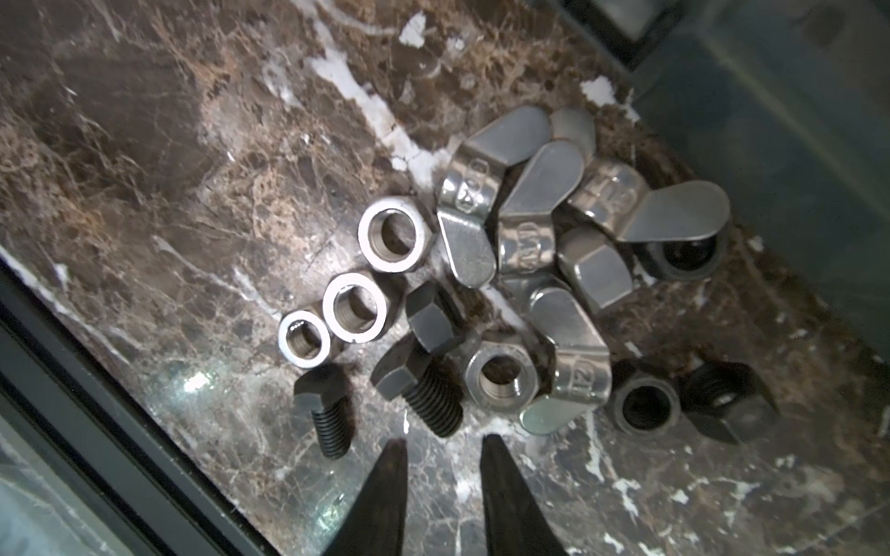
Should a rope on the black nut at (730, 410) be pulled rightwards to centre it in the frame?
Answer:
No.
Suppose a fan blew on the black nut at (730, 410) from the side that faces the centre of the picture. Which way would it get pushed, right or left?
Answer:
Right.
